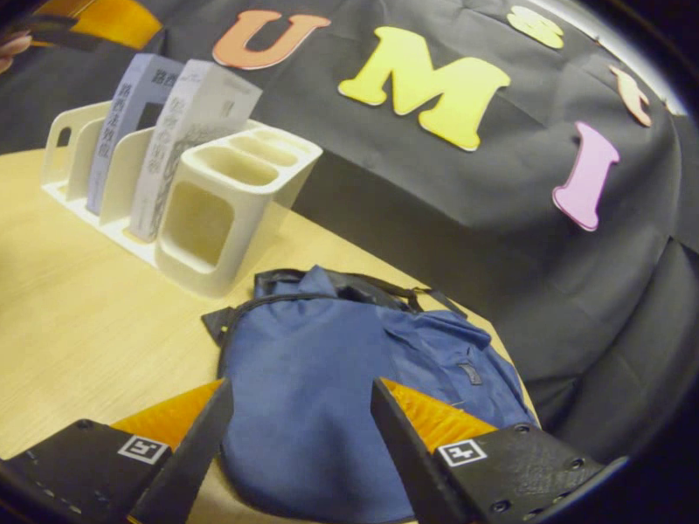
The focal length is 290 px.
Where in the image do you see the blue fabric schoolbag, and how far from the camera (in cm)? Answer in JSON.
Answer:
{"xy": [341, 395], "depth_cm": 19.7}

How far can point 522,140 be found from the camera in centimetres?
53.9

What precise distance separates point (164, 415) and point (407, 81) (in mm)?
781

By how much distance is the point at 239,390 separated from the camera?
6.80 inches

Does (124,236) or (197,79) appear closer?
(197,79)

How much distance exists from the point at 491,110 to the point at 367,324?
64.2cm

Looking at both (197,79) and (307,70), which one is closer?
(197,79)

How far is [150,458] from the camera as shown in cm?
4.6

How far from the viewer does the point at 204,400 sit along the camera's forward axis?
100mm

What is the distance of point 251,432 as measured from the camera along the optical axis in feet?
0.47

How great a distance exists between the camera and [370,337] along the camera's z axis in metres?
0.28

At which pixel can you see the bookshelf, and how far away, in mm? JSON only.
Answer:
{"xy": [223, 221], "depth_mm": 255}

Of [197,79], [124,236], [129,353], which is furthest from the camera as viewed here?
[124,236]

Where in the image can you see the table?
[26,309]

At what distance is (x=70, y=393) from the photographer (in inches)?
4.09

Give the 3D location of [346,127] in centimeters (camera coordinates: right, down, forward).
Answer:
(0.6, -35.9, 61.4)

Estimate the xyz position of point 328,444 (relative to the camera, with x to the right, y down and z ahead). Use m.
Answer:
(-0.008, 0.136, 0.154)

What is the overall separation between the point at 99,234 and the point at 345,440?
36.6 cm

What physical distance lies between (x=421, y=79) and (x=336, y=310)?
65.5 cm

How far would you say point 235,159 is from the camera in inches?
11.46
